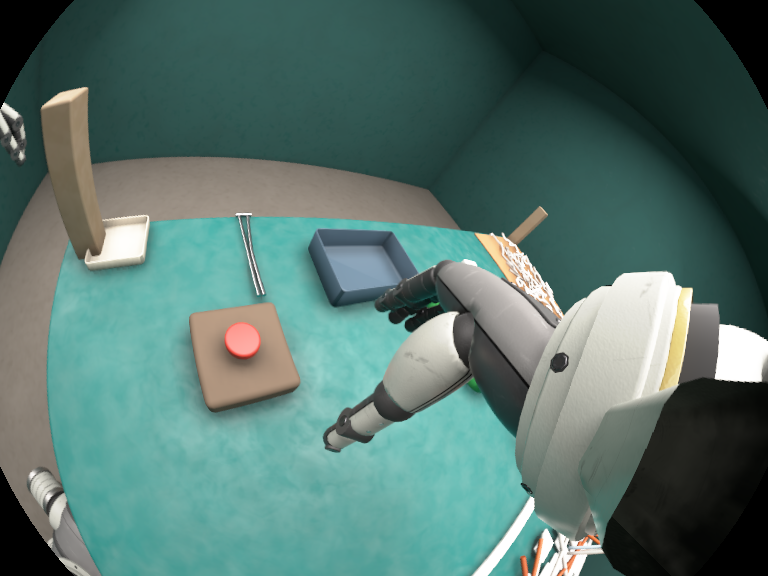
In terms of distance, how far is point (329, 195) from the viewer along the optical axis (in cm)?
205.0

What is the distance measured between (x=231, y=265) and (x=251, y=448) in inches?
12.53

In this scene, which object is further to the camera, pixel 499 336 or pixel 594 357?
pixel 499 336

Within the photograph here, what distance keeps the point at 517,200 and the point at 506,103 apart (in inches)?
49.88

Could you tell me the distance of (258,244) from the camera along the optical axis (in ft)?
1.566

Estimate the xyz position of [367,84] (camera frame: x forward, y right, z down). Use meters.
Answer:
(1.692, -0.141, -1.737)

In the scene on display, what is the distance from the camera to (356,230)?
571mm

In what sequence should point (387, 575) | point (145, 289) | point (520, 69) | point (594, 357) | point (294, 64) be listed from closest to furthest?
point (594, 357) < point (387, 575) < point (145, 289) < point (294, 64) < point (520, 69)

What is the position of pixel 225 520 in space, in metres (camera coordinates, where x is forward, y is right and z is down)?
(0.183, -0.204, 0.299)

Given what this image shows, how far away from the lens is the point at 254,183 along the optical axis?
166.5cm

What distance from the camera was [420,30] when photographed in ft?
4.370

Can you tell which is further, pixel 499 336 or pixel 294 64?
pixel 294 64

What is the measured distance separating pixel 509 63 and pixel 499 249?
8.364 ft

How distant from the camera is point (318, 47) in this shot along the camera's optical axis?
1.234 metres

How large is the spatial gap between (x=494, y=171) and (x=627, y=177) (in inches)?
61.32

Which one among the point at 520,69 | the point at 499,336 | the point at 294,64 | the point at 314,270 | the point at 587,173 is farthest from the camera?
the point at 520,69

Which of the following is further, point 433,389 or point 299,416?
point 299,416

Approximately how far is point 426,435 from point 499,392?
44.1 centimetres

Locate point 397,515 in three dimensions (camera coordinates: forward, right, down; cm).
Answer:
(29.4, 2.2, 36.5)

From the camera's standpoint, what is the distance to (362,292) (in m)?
0.483

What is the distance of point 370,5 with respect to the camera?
1.030m

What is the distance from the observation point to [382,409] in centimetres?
8.7

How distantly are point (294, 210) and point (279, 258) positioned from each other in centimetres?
139.8
